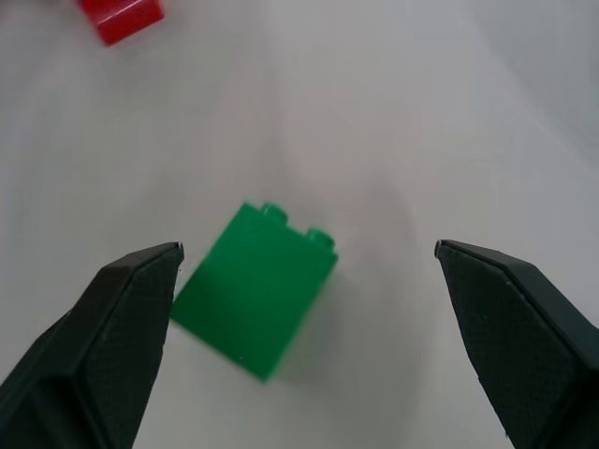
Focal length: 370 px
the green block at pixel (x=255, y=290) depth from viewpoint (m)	0.10
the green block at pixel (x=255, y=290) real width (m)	0.03
